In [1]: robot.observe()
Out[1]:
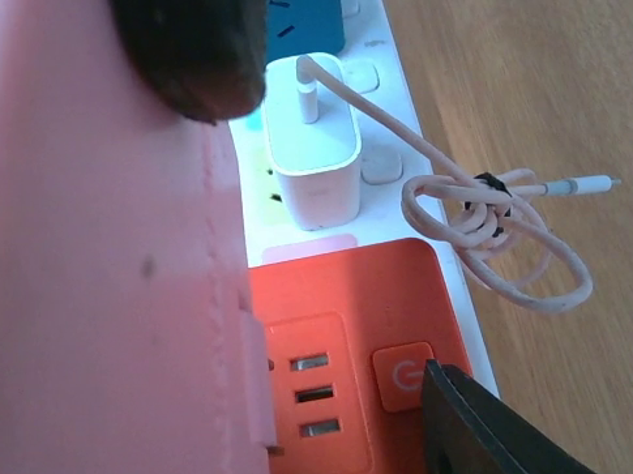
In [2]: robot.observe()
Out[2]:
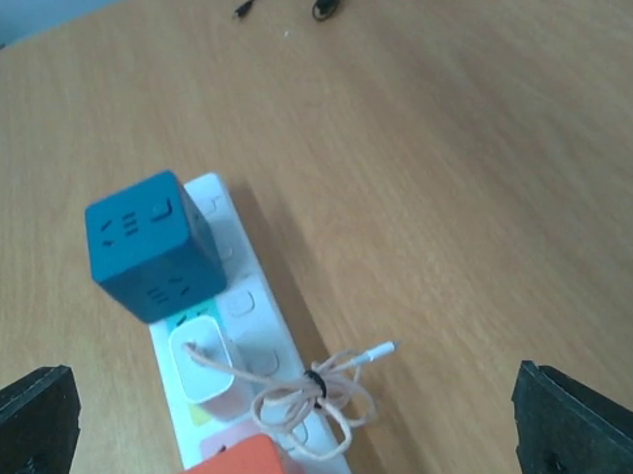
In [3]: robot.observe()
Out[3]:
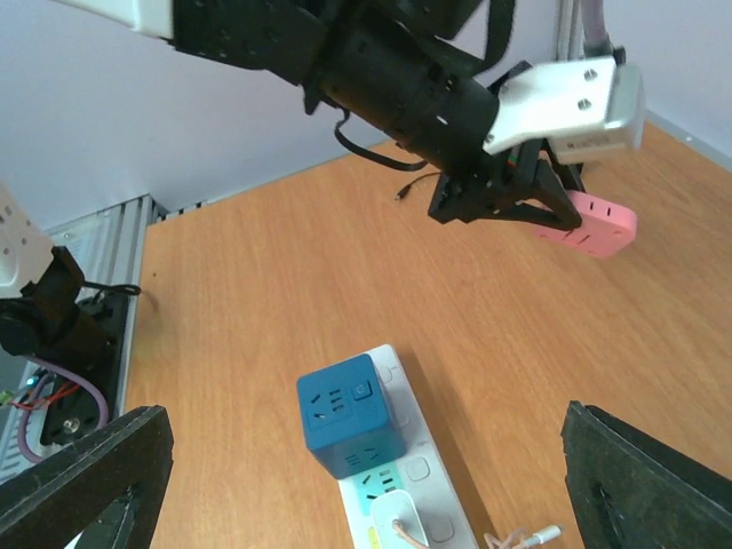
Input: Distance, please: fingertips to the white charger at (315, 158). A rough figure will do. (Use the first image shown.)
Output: 7 centimeters
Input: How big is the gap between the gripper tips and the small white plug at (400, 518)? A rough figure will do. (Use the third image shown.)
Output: 21 centimeters
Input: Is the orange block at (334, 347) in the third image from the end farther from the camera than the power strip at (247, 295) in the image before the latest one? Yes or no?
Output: no
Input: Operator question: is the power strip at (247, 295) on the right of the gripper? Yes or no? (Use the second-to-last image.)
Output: no
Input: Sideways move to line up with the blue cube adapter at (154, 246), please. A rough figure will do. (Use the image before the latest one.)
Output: 8 centimeters left
